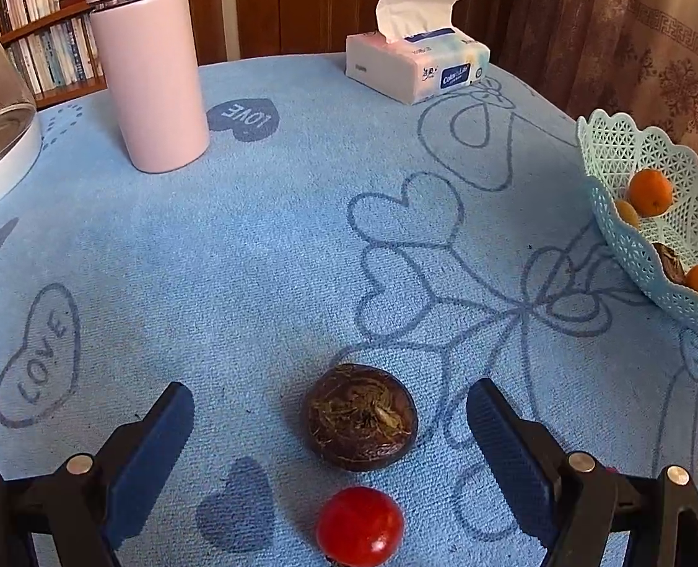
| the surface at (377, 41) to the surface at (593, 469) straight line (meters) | 0.354 |
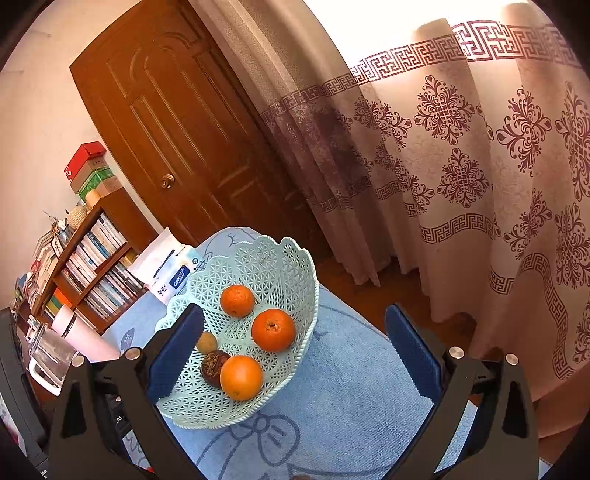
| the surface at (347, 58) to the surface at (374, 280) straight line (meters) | 0.855 |
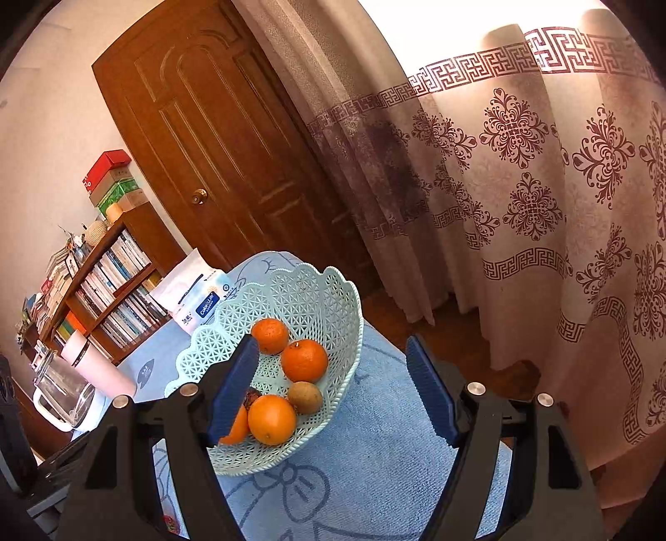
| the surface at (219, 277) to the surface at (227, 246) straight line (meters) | 0.846 |
